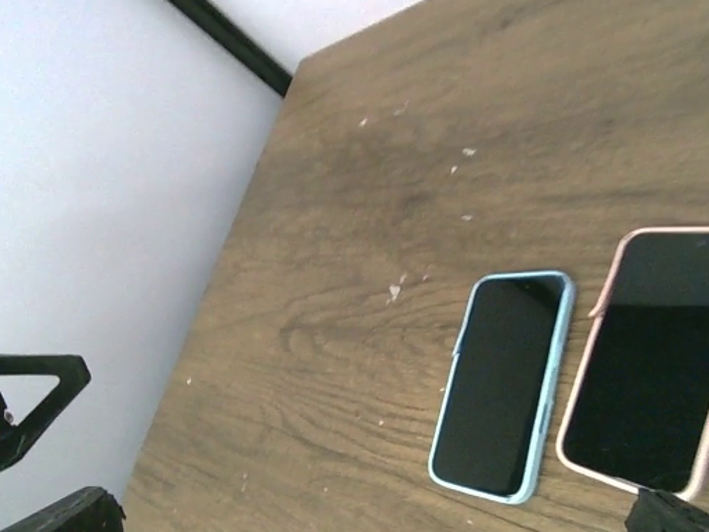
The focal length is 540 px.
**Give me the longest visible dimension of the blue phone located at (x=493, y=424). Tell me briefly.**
The length of the blue phone located at (x=493, y=424) is about 153 mm.

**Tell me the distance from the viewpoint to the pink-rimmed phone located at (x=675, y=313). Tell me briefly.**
The distance between the lens and the pink-rimmed phone located at (x=675, y=313) is 295 mm.

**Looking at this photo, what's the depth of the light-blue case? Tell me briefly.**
The distance from the camera to the light-blue case is 342 mm.

